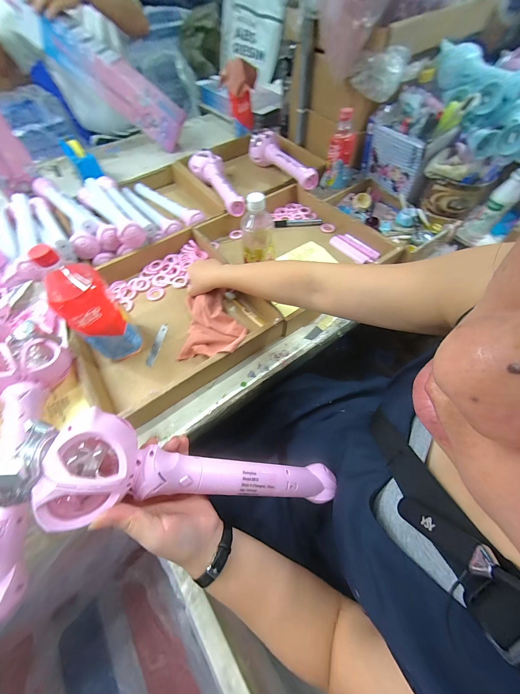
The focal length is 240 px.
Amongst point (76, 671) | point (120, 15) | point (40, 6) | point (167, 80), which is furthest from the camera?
point (167, 80)

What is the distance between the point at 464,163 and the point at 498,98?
0.12 meters

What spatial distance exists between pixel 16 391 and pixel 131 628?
0.61 metres

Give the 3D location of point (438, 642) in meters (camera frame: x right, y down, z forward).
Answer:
(0.104, 0.172, 0.142)

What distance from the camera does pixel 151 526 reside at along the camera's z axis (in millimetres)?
220

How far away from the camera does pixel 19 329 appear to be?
400mm

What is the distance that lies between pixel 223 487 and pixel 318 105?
92.3 cm

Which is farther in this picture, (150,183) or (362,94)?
(150,183)

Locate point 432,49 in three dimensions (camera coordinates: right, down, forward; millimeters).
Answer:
(420, -725, 596)

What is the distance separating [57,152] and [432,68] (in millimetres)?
1232

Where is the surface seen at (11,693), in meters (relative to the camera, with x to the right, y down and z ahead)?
(-0.517, 0.719, 0.509)

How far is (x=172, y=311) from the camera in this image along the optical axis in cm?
54.0

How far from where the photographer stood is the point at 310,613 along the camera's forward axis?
25.2cm

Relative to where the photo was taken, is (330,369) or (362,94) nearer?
(362,94)

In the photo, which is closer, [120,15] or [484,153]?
[484,153]

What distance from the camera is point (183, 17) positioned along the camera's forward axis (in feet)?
5.16

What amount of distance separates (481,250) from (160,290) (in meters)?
0.56

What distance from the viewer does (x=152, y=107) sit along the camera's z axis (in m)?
0.82

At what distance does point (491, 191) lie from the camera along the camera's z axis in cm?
57.6

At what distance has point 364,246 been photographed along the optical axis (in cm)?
61.7

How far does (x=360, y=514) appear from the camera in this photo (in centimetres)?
23.1

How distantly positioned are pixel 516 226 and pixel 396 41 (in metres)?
0.51

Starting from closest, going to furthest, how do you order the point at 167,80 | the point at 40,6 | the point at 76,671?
the point at 76,671, the point at 40,6, the point at 167,80
